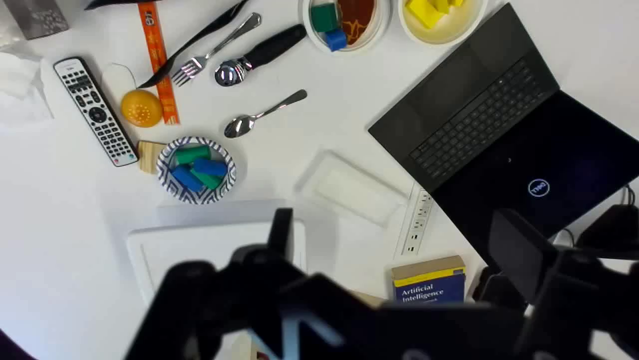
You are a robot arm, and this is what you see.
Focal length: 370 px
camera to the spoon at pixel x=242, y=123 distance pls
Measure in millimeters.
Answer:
727 millimeters
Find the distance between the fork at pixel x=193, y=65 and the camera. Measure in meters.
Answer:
0.659 meters
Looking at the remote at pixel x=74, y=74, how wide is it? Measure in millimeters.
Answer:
55 millimeters
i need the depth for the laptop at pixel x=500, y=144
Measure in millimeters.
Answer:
816 millimeters
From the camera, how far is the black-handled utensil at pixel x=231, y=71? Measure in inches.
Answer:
25.5 inches
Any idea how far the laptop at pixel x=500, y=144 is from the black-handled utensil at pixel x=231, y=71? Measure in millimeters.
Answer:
592 millimeters
